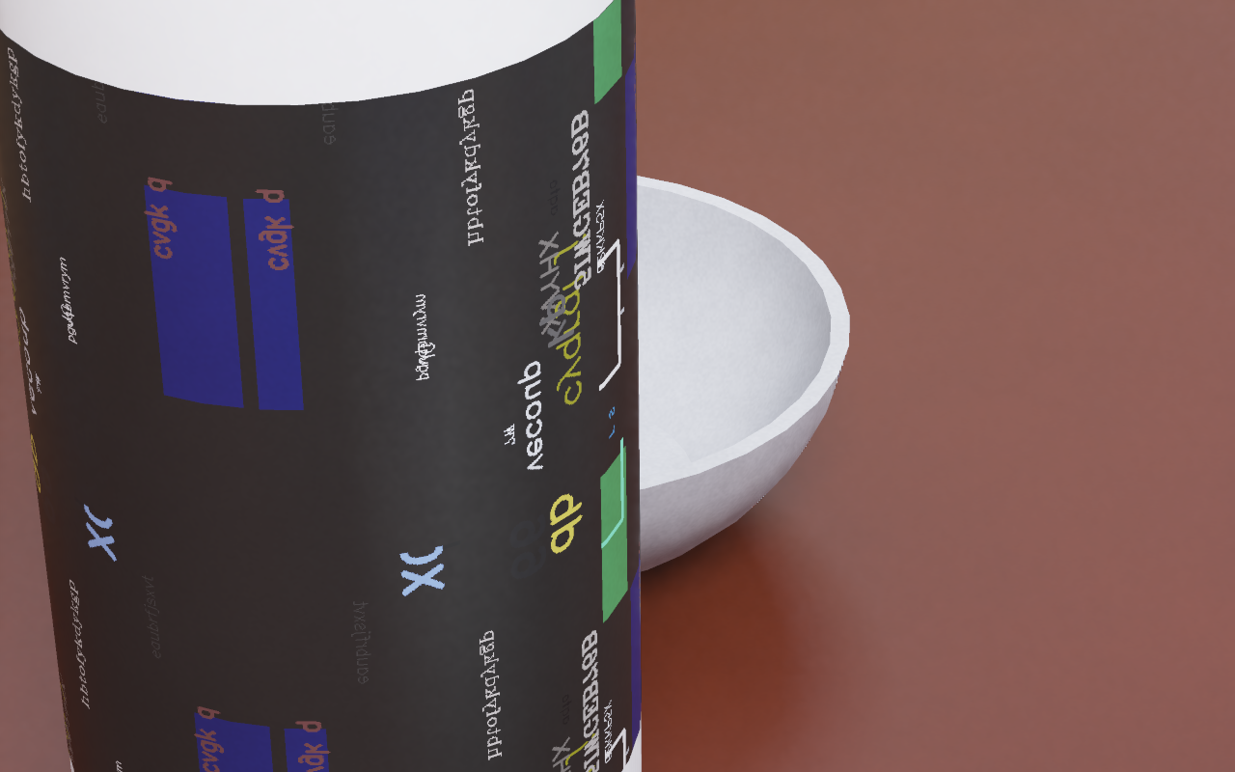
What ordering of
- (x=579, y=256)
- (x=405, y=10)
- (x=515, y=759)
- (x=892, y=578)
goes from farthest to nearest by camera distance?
(x=892, y=578), (x=515, y=759), (x=579, y=256), (x=405, y=10)

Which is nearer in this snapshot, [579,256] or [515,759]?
[579,256]

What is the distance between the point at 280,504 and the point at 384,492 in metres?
0.01

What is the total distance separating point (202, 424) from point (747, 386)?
0.644 ft

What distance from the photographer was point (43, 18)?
37.6 cm

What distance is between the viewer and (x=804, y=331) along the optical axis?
56.7cm

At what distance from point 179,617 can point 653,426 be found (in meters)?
0.18

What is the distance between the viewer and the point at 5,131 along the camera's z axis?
1.296 feet

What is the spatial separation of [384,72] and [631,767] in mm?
121

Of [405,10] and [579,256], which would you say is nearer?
[405,10]

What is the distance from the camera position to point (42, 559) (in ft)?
1.84

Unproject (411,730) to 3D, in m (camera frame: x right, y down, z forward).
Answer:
(-0.025, 0.041, 0.416)

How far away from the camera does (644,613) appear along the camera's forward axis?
546 millimetres

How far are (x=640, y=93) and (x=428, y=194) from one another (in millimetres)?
322

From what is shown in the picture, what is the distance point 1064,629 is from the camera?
0.54 meters

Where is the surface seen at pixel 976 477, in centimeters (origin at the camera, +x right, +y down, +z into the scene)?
(6.0, 1.5, 57.8)

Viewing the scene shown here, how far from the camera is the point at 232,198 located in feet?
1.23

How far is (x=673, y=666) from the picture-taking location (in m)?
0.53

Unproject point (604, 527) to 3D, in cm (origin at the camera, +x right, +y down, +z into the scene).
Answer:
(-0.2, 1.7, 42.3)

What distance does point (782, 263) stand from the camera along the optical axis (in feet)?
1.89

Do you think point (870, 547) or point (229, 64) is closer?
point (229, 64)

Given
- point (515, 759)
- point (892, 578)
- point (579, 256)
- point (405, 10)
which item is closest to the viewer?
point (405, 10)

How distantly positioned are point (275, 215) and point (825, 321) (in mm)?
194
